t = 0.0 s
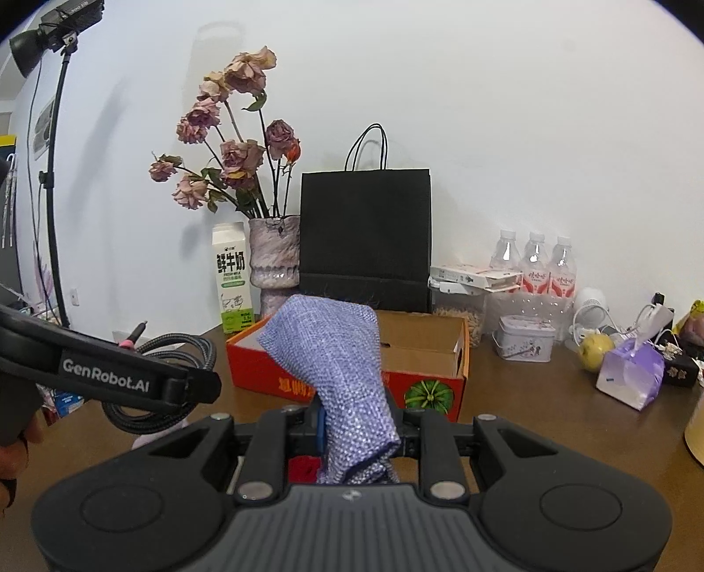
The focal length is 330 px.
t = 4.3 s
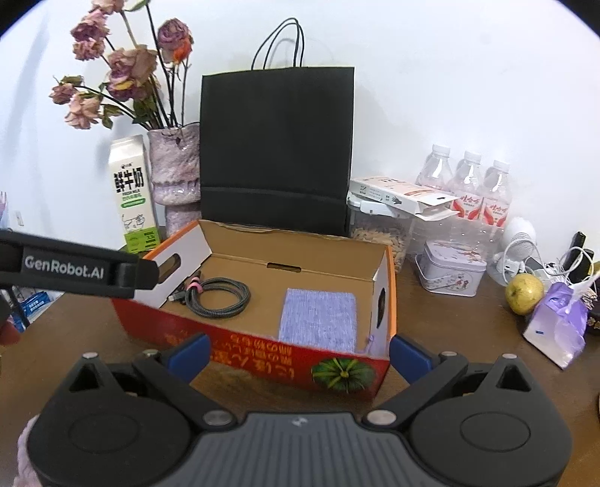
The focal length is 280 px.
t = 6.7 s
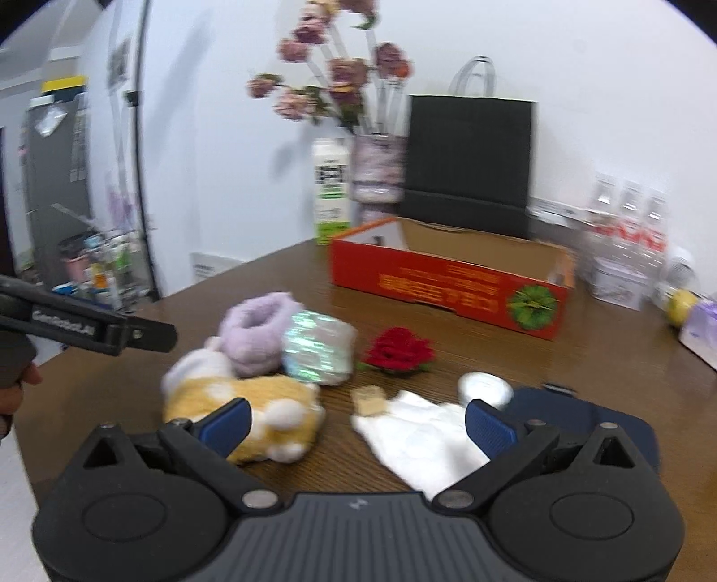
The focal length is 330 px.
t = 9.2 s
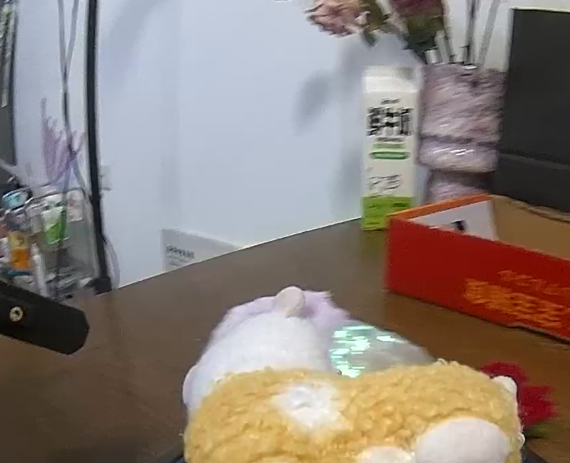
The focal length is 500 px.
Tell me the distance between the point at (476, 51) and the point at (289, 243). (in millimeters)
422 millimetres
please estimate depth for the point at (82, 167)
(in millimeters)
1719 millimetres
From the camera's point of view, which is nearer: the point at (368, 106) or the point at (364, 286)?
The point at (364, 286)
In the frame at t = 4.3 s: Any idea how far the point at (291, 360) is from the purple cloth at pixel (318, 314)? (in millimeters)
123 millimetres
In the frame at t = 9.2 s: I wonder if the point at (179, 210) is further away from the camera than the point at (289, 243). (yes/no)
Yes
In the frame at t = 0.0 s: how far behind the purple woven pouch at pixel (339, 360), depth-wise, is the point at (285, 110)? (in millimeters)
537 millimetres
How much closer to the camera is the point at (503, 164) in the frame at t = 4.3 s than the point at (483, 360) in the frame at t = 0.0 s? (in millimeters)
168 millimetres
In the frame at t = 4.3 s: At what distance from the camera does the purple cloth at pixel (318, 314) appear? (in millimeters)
363 millimetres
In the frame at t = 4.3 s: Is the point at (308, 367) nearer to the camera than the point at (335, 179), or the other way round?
The point at (308, 367)
